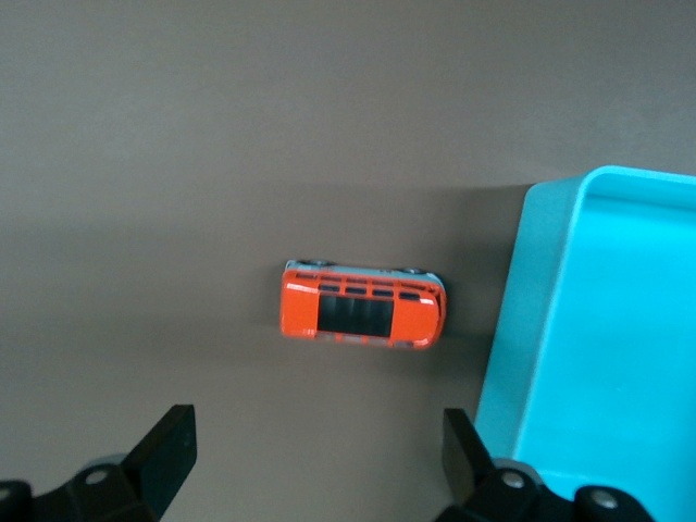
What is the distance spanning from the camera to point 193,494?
1.245 ft

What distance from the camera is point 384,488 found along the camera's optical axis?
372 millimetres

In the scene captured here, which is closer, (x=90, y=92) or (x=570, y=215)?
(x=570, y=215)

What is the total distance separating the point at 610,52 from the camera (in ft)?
0.98

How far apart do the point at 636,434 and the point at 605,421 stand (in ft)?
0.10

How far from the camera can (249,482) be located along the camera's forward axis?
37.5cm

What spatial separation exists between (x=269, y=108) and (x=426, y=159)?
0.12 meters

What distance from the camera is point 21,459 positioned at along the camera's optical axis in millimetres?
378

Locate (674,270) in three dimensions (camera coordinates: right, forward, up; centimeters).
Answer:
(25.4, 32.6, -0.6)

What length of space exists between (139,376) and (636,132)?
441 millimetres

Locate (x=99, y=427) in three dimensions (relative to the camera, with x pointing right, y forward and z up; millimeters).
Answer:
(-223, 370, -147)

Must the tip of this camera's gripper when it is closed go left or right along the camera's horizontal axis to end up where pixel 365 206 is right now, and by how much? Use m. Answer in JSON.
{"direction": "right", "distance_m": 0.023}

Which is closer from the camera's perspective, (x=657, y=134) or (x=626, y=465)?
(x=657, y=134)

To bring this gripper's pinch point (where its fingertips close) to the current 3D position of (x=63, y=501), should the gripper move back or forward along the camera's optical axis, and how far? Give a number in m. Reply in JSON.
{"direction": "back", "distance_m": 0.065}

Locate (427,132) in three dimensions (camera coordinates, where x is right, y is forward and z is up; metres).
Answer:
(0.058, 0.313, 0.097)

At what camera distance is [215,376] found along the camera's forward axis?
0.36m

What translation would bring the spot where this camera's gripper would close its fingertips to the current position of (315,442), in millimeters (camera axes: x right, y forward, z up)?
(-19, 202, -96)

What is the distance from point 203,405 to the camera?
362 mm

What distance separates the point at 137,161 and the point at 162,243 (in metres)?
0.07

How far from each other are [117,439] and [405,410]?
0.26m

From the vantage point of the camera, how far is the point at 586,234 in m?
0.32

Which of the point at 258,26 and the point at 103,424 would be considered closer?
the point at 258,26

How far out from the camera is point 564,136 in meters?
0.31

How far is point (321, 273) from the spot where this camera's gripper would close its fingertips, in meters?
0.14

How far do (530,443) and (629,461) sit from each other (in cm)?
8.7

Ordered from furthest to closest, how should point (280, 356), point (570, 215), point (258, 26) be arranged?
point (280, 356) > point (258, 26) > point (570, 215)

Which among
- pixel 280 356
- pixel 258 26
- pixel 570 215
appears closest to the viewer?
pixel 570 215
